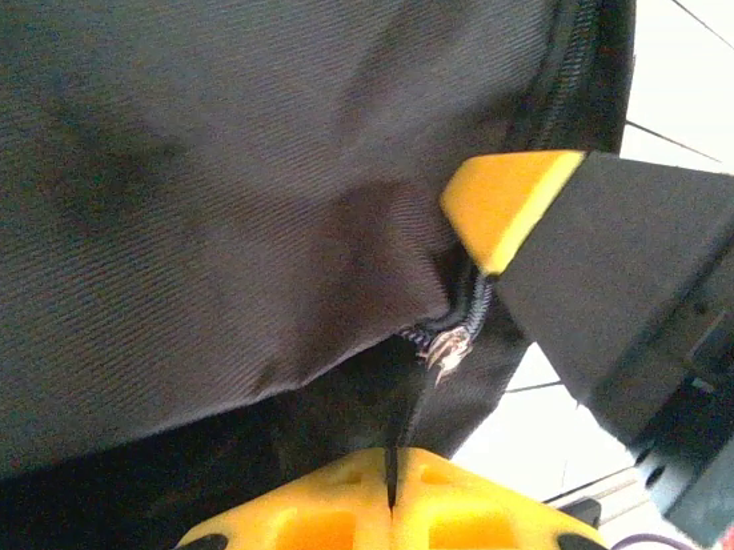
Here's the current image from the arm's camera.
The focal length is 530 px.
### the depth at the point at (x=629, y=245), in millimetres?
Around 112 mm.

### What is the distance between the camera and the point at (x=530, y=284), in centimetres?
Around 12.0 cm.

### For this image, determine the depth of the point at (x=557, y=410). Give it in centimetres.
Around 39.9 cm.

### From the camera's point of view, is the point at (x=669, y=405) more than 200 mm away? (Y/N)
N.

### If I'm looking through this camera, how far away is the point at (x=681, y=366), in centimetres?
Around 11.0 cm.

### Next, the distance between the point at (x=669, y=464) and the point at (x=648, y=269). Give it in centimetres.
Around 3.9 cm.

